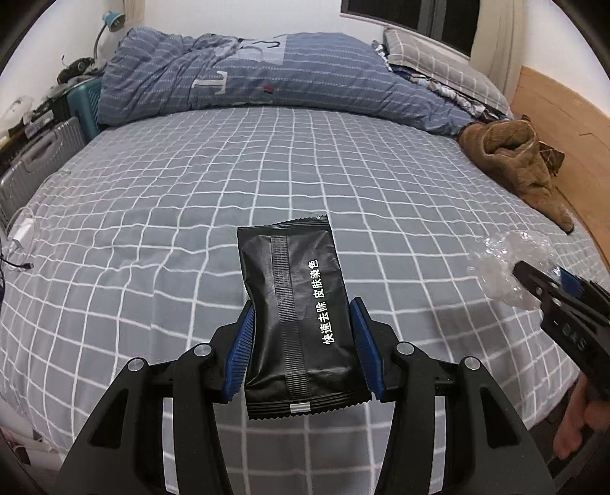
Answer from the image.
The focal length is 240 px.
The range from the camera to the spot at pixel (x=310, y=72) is 0.60 m.
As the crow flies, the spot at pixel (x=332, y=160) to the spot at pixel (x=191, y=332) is 0.39 m.
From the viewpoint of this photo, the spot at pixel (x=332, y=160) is 0.44 m away.
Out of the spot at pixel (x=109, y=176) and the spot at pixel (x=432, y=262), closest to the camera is the spot at pixel (x=432, y=262).
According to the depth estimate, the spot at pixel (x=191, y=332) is 0.19 m from the camera.
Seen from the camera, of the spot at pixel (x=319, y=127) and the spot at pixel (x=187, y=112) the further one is the spot at pixel (x=187, y=112).
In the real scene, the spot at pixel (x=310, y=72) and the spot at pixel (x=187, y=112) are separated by 0.46 m, point to point.
